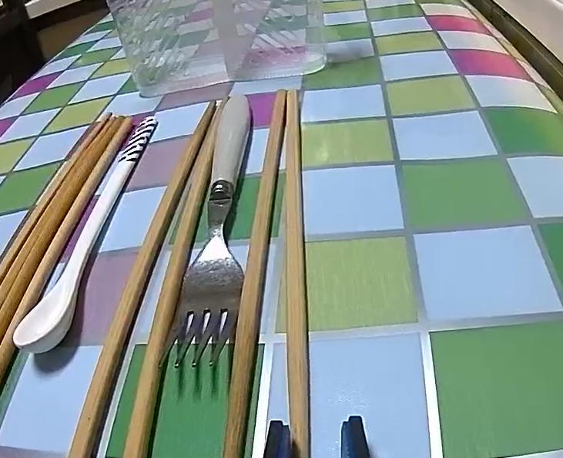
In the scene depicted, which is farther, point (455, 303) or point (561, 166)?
point (561, 166)

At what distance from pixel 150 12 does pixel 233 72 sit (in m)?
0.076

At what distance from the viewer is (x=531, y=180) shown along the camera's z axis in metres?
0.192

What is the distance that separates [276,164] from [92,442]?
151 millimetres

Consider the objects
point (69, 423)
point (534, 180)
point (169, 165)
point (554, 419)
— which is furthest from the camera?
point (169, 165)

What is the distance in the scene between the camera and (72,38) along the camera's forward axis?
0.915m

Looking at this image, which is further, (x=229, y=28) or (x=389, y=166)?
(x=229, y=28)

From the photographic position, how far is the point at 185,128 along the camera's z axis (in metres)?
0.284

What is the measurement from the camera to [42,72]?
1.520ft

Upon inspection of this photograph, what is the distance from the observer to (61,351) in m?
0.165

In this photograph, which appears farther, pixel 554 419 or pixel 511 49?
pixel 511 49

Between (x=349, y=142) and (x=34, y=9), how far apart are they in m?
0.965

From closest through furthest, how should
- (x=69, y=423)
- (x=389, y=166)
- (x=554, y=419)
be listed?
(x=554, y=419) < (x=69, y=423) < (x=389, y=166)

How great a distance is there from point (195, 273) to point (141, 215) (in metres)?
0.058

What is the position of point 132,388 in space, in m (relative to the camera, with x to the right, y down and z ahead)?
(-0.051, 0.052, 0.147)

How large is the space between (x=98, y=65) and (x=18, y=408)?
0.375 m

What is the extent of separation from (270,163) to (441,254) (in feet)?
0.325

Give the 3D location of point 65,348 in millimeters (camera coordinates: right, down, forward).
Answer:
(-85, 43, 166)

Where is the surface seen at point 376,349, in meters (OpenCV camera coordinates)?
(0.030, 0.038, 0.143)

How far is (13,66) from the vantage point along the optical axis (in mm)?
935

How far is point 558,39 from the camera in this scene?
0.867 feet

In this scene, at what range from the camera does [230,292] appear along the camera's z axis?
0.171m

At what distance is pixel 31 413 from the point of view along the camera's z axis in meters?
0.145
